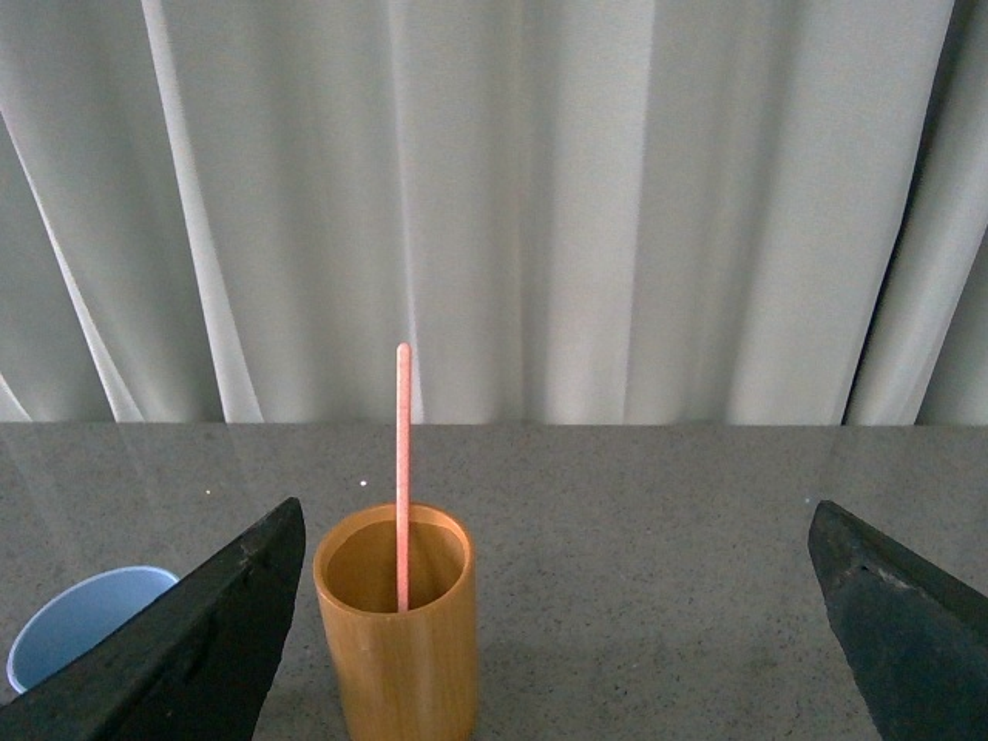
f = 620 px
(1) Starting your eye at the blue cup seen at 101,602 in the image and moving it to the pink chopstick seen at 403,474, does your gaze move right or left?
Solution: right
(2) Which is nearer the right edge of the frame, the pink chopstick seen at 403,474 or the blue cup seen at 101,602?
Solution: the pink chopstick
(3) Reading the image from its top edge downward, does the pink chopstick seen at 403,474 come before the blue cup seen at 101,602?
Solution: yes
